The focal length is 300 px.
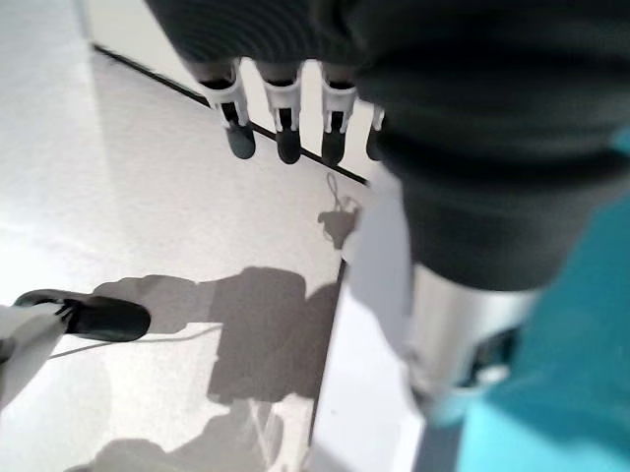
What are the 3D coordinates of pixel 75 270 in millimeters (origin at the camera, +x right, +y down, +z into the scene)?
(-409, 22, 531)

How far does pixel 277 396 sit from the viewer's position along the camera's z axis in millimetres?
632

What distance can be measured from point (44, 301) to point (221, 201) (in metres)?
0.34

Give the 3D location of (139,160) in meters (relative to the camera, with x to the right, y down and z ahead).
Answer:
(-0.337, -0.194, 0.603)

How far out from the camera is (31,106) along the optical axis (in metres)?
0.54

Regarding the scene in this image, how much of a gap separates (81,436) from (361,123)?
744 mm

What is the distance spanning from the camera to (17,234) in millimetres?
506

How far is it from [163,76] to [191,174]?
0.21 m

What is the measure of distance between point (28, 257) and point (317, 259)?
53.3cm

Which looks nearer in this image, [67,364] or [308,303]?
[67,364]

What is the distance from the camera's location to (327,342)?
2.289ft

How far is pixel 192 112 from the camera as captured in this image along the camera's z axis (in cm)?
66.1

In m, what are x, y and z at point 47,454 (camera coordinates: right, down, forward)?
(-0.408, 0.306, 0.470)

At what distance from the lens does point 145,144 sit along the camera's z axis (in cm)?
61.2

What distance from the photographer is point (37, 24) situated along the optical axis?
0.57m

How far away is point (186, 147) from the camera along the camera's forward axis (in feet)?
2.11

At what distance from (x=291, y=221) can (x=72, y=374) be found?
1.620ft

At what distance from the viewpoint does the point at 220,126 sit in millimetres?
681

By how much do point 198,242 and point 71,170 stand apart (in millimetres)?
247
